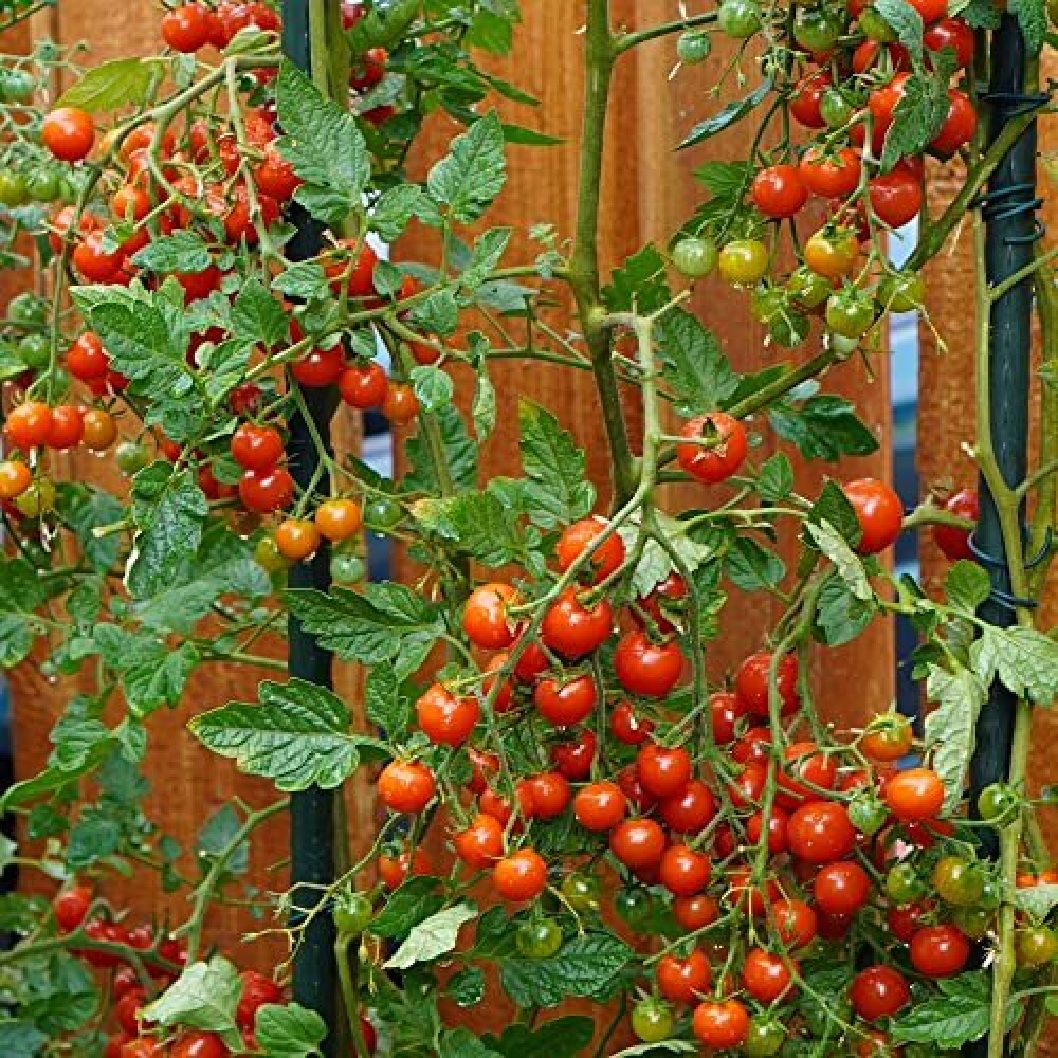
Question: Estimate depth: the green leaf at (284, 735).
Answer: 1.019 m

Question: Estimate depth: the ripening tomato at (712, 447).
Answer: 0.949 m

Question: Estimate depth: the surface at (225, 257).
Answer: 1.050 m

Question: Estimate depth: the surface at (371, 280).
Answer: 1.057 m

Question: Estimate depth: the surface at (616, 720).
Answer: 1.015 m

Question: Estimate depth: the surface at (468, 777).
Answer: 1.007 m

